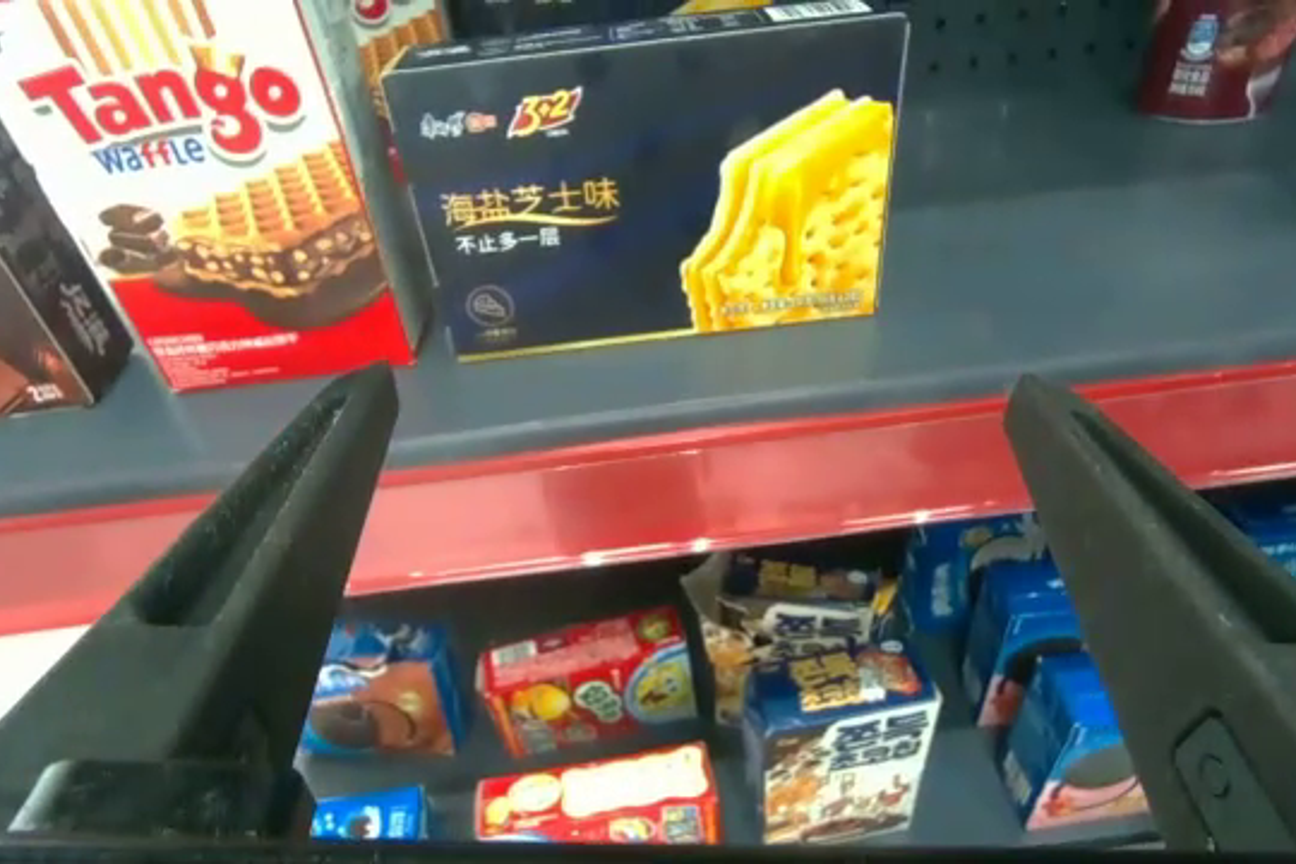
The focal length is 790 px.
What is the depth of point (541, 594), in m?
0.623
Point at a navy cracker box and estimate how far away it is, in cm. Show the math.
Location: (651, 178)
Opposite edges: (414, 205), (893, 153)
Size in the image = √((893 - 414)² + (205 - 153)²) = 482 px
Real size ≈ 15.8 cm
Depth = focal length · real size / size in the image = 790 · 15.8 / 482 = 25.9 cm
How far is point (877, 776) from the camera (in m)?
0.487
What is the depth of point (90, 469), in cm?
26.6
